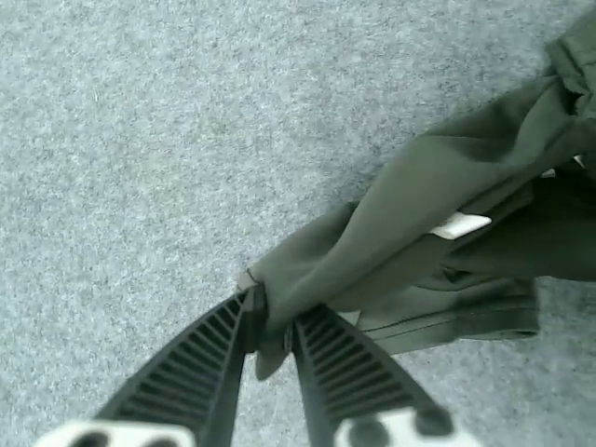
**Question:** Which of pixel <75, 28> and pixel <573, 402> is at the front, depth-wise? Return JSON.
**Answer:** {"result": "pixel <573, 402>"}

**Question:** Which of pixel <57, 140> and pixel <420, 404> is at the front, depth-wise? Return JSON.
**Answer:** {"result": "pixel <420, 404>"}

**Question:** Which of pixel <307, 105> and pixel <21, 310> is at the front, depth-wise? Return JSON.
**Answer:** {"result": "pixel <307, 105>"}

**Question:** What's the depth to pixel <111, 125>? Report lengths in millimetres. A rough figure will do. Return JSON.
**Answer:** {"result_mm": 329}

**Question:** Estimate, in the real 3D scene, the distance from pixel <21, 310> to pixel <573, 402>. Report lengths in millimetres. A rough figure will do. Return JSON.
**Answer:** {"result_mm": 382}

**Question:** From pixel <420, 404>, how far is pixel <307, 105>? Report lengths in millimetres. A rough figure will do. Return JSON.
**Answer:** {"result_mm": 232}

